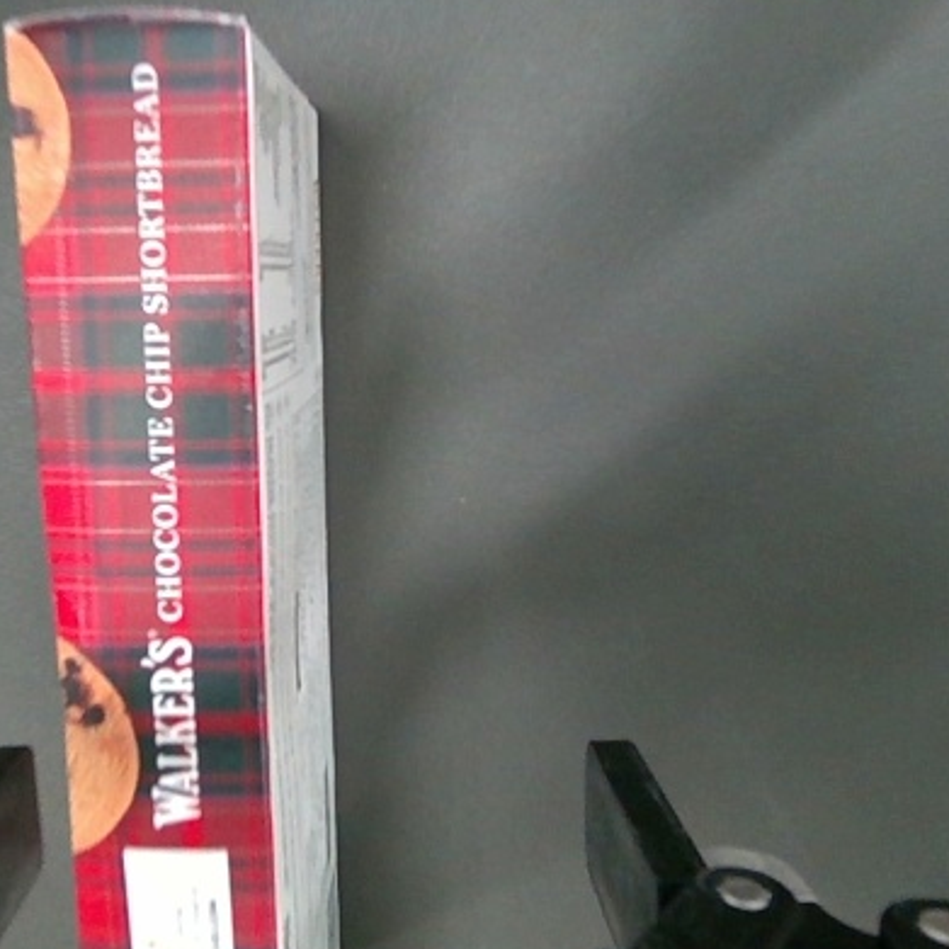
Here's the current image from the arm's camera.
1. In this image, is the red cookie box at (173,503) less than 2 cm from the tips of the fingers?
No.
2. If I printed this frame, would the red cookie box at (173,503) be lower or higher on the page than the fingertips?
Higher.
